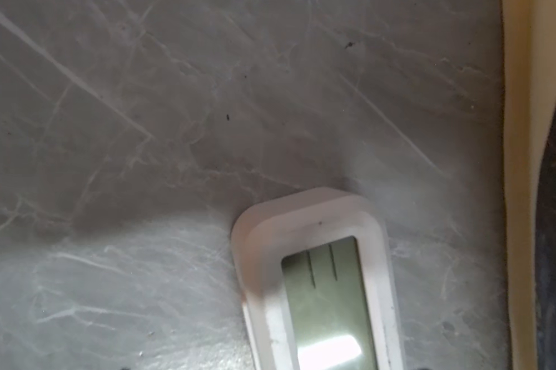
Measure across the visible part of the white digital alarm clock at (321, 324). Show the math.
True span ≈ 5.3 cm
Opposite edges: (249, 338), (396, 311)
Span in the image = √((396 − 249)² + (338 − 311)²) = 149 px
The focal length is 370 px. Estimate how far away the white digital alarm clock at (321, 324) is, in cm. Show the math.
Depth = focal length × true span ÷ span in the image = 370 × 5.3 ÷ 149 = 13.2 cm
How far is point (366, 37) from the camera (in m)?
0.15
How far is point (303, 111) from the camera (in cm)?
15.1
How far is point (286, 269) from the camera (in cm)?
12.5
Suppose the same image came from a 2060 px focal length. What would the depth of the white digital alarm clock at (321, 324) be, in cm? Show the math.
Depth = focal length × true span ÷ span in the image = 2060 × 5.3 ÷ 149 = 73.3 cm
